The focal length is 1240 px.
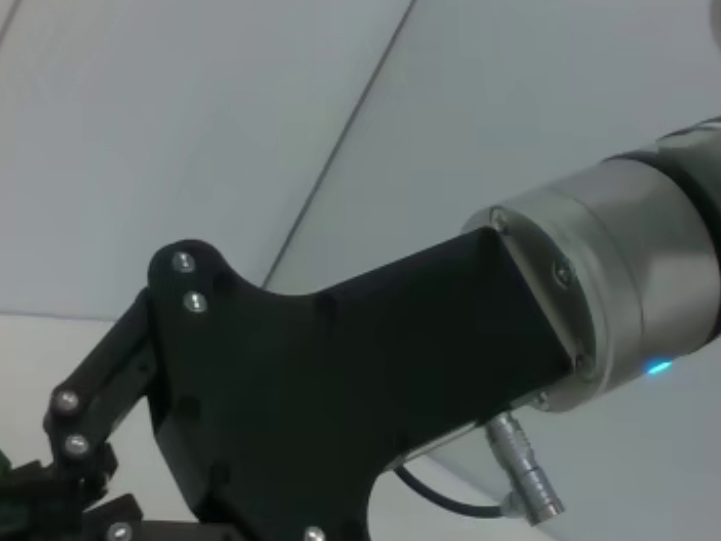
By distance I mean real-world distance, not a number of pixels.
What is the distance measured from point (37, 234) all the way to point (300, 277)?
298 millimetres

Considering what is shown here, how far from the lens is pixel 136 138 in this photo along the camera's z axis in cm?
69.2

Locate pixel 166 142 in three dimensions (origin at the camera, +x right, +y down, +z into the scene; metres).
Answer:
(-0.112, -0.074, 0.722)

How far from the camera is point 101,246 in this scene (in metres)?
0.717

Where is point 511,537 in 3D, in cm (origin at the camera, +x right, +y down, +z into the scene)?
(9.8, 17.4, 80.5)

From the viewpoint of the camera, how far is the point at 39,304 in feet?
2.279

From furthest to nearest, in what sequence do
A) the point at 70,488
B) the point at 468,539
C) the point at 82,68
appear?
the point at 468,539 > the point at 82,68 > the point at 70,488

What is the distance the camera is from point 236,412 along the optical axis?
0.895ft

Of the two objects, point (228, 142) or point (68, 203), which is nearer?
point (68, 203)

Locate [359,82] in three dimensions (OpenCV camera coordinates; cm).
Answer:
(-0.1, -13.5, 90.7)

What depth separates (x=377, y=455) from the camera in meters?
0.281

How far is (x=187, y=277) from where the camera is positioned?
0.279 m

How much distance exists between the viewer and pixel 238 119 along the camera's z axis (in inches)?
31.05

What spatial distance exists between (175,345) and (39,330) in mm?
437

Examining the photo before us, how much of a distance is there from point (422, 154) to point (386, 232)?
0.061 m

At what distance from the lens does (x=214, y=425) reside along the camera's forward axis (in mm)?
271

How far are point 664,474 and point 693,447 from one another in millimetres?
26

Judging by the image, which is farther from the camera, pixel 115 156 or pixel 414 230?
pixel 414 230

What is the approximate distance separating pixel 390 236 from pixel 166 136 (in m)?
0.233

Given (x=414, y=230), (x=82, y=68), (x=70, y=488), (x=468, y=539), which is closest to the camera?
(x=70, y=488)

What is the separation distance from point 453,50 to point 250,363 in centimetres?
64.7

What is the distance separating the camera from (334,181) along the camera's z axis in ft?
3.022

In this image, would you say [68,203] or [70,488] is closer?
[70,488]
